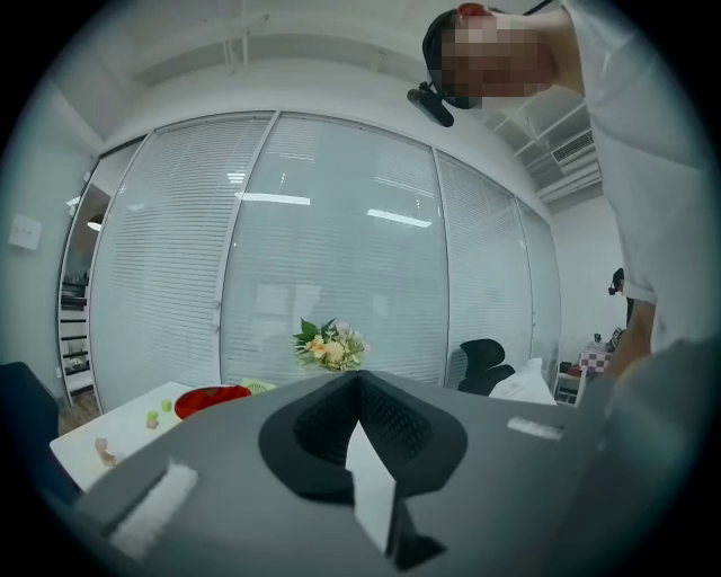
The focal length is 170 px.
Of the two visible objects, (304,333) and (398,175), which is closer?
(304,333)

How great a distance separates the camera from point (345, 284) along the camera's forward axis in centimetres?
72.6

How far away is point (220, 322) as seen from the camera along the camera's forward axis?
1.865 feet

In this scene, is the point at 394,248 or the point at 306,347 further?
the point at 394,248

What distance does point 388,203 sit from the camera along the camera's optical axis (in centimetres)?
83.1

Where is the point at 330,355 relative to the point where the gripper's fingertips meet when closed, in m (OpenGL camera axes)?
(-0.092, -0.141, -0.351)

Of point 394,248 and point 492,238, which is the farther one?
point 492,238

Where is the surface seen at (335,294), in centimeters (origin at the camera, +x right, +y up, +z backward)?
(-10.6, -3.0, -70.9)

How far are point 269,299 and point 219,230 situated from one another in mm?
399

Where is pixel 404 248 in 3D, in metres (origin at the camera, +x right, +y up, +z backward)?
(0.223, 0.195, -0.823)

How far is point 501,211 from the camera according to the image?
1.147 metres

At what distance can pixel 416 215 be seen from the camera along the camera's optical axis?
869 mm

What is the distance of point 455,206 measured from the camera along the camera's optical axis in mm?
971

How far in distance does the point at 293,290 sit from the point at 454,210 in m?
1.059

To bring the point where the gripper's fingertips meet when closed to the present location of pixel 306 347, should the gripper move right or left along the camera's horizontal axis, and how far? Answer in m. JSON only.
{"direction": "left", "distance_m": 0.164}

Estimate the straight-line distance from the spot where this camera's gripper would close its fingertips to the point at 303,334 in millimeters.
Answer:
440

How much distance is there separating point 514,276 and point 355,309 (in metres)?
1.299

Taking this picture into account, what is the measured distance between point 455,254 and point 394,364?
702 millimetres

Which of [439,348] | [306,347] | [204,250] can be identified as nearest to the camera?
[306,347]

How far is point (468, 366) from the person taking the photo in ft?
2.272

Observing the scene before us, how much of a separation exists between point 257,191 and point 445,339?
3.939 feet

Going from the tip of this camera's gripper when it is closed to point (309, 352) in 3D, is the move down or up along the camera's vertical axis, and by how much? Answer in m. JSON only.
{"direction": "down", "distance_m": 0.135}

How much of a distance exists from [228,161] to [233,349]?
37.12 inches

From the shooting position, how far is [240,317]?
0.600 metres

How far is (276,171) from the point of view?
0.702 m

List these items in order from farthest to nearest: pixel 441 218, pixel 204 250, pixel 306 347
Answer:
pixel 441 218 → pixel 204 250 → pixel 306 347

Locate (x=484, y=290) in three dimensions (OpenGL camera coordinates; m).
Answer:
(0.800, -0.018, -0.952)
